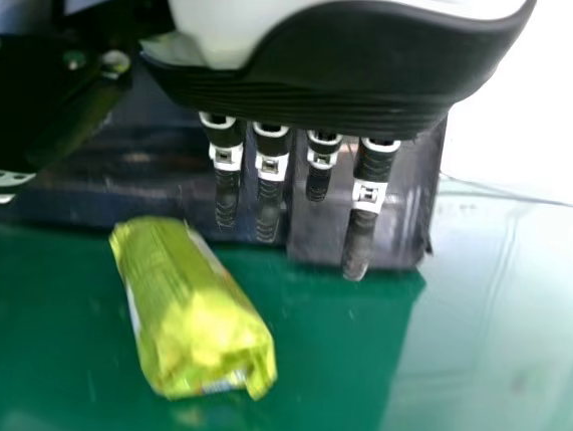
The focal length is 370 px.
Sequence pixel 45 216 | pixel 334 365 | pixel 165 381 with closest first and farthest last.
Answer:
1. pixel 165 381
2. pixel 334 365
3. pixel 45 216

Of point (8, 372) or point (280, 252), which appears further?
point (280, 252)

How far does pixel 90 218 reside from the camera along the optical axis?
29.2 centimetres

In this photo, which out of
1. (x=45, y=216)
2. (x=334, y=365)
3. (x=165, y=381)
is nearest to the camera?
(x=165, y=381)

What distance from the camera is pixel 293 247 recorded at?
27.6cm

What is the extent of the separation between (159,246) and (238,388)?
0.262 feet

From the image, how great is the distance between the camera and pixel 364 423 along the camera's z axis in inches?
5.43

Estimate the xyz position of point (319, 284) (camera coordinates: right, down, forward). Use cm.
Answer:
(2.3, 4.8, 25.2)

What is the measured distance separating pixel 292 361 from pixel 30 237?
0.248 meters

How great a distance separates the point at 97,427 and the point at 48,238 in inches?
8.20

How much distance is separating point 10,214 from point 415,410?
1.185 feet

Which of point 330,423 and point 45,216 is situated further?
point 45,216

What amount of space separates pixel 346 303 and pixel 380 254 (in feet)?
0.186

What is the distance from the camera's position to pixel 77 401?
0.131 metres

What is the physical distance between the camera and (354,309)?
224mm

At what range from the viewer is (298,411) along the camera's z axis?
0.144 meters

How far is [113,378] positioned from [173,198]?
16.5cm

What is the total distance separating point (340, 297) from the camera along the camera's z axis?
23.8cm

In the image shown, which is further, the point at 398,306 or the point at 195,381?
the point at 398,306

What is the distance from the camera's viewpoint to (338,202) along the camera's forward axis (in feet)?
0.866

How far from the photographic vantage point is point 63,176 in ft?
0.943

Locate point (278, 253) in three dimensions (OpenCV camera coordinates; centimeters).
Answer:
(-0.6, 3.1, 29.3)

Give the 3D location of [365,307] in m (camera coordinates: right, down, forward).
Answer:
(0.050, 0.059, 0.228)
